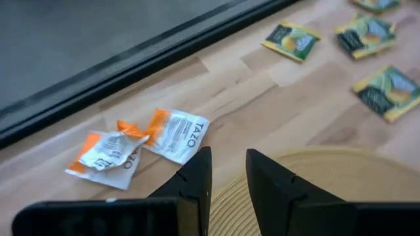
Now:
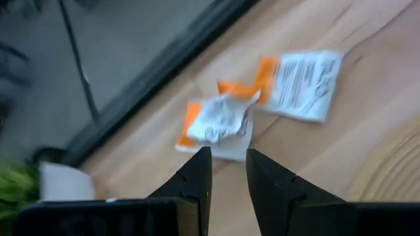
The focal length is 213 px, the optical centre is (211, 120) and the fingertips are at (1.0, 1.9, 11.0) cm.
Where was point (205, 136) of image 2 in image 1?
[94, 165]
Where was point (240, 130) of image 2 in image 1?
[125, 164]
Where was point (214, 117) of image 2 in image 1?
[107, 149]
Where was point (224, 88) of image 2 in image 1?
[122, 127]
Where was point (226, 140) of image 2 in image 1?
[112, 170]
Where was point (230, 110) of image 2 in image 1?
[122, 146]
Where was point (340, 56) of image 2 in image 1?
[209, 122]
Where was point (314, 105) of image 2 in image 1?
[184, 152]
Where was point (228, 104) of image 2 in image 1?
[121, 141]
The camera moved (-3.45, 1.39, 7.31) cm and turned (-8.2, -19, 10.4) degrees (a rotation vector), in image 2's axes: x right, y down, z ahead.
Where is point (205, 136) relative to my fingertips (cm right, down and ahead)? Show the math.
Match in image 1: (94, 165)
Lens distortion: small
Corrected for the turn = (94, 165) rotated by (8.2, 19, -10.4) degrees = (181, 143)
Disparity in x = 181 - 205 = -24 px
Pixels from centre = 181 - 211 = -30 px
Depth = (focal length * move right - pixels from centre * move ahead) / disparity = (213 * (-3.45) - (-30) * 7.31) / (-24) = (-734.85 - (-219.3)) / (-24) = -515.55 / (-24) = 21.5 cm
Right of the camera = (x - centre x) * depth / focal length = (205 - 211) * 21.5 / 213 = -0.6 cm
Down from the camera = (y - centre y) * depth / focal length = (136 - 120) * 21.5 / 213 = 1.6 cm
From the fingertips = (right, down, depth) - fingertips = (-0.6, 1.6, 21.5) - (1.0, 1.9, 11.0) = (-1.6, -0.3, 10.5) cm
If I closed now, would that point be between the fingertips? no
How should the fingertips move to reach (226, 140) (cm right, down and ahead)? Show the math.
Match in image 1: (112, 170)
Lens distortion: small
Corrected for the turn = (112, 170) rotated by (8.2, 19, -10.4) degrees = (197, 145)
Disparity in x = 197 - 226 = -29 px
Pixels from centre = 197 - 211 = -14 px
Depth = (focal length * move right - pixels from centre * move ahead) / disparity = (213 * (-3.45) - (-14) * 7.31) / (-29) = (-734.85 - (-102.34)) / (-29) = -632.51 / (-29) = 21.8 cm
Right of the camera = (x - centre x) * depth / focal length = (226 - 211) * 21.8 / 213 = 1.5 cm
Down from the camera = (y - centre y) * depth / focal length = (140 - 120) * 21.8 / 213 = 2.0 cm
From the fingertips = (right, down, depth) - fingertips = (1.5, 2.0, 21.8) - (1.0, 1.9, 11.0) = (0.5, 0.1, 10.8) cm
If I closed now, would that point be between the fingertips? no
